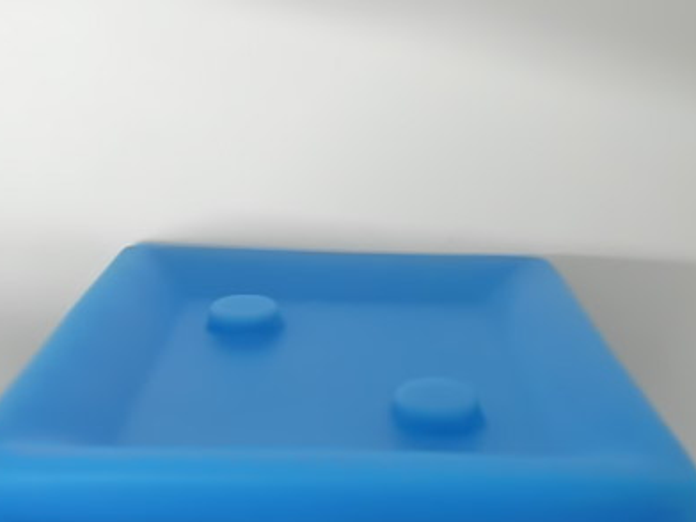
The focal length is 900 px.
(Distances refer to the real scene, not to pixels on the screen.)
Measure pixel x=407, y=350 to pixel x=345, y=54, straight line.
0.038 m.
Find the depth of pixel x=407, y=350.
0.088 m.
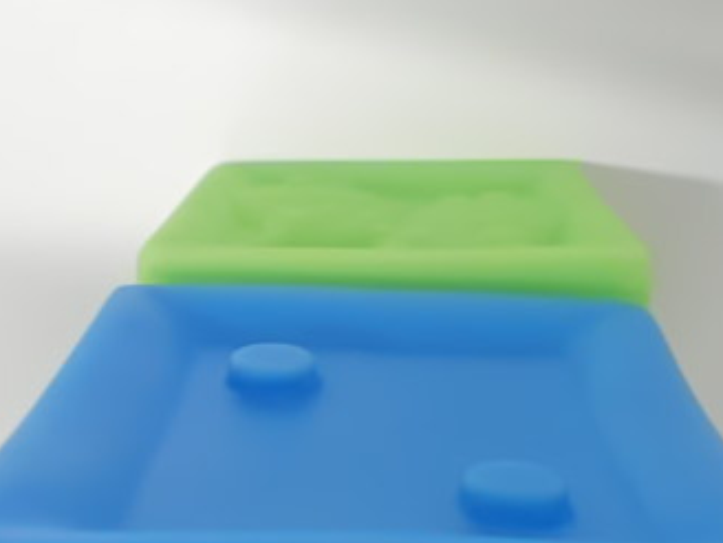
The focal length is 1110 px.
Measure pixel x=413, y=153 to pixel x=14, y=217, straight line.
0.060 m.
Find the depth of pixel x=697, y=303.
0.169 m.
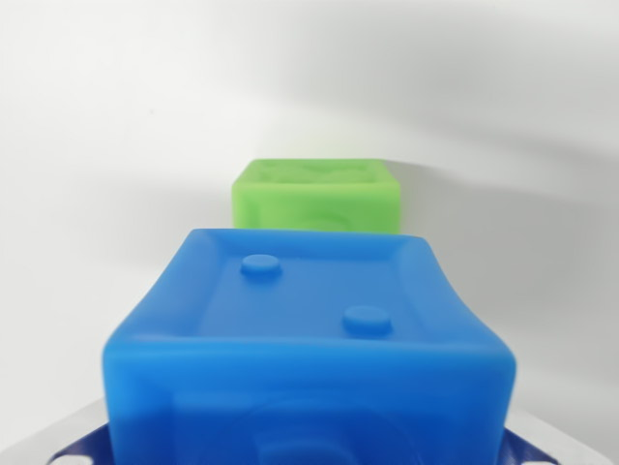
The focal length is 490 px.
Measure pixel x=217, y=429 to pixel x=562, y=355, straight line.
0.204 m.
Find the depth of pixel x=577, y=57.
0.192 m.
